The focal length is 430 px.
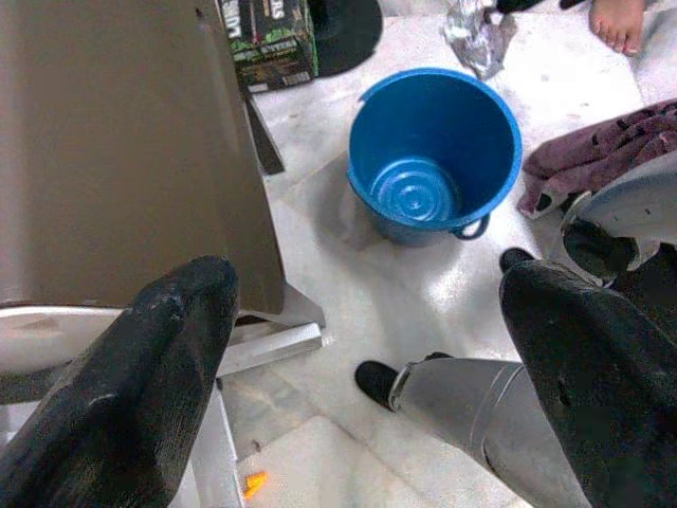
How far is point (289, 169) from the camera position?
0.879 meters

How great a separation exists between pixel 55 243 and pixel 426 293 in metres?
0.700

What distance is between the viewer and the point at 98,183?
180 mm

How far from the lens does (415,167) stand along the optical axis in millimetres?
858

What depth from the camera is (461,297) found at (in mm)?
794

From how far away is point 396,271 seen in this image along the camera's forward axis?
2.664 ft

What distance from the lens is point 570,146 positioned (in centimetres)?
72.6

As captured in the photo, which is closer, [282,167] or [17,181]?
[17,181]

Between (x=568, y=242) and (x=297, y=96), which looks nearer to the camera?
(x=568, y=242)

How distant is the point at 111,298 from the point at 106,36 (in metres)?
0.135

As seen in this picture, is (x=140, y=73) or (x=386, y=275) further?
(x=386, y=275)

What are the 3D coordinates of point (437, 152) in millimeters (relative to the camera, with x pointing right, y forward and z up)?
(187, 828, 198)

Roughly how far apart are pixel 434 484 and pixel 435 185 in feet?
1.767

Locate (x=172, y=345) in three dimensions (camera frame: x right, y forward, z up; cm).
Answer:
(-2.6, 6.6, -1.4)

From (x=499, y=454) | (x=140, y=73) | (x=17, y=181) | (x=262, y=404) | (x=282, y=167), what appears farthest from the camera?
(x=282, y=167)

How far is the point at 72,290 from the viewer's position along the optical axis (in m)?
0.156

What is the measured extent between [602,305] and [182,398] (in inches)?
2.83

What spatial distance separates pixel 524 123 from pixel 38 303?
36.41 inches

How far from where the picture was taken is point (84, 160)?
0.577 ft

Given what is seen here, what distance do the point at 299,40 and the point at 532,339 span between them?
85.0 centimetres

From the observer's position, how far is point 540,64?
2.997 feet

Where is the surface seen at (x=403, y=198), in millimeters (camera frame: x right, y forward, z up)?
(124, 845, 112)

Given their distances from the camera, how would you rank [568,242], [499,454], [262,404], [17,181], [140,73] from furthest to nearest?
[262,404], [568,242], [499,454], [140,73], [17,181]
